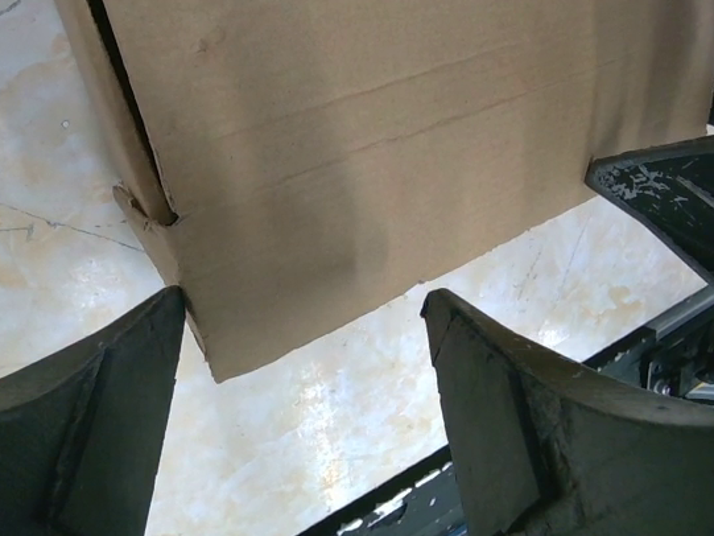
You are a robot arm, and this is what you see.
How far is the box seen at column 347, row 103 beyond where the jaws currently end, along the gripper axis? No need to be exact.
2in.
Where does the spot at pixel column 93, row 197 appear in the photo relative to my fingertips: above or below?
Above.
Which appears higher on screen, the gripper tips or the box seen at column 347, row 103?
The box seen at column 347, row 103.
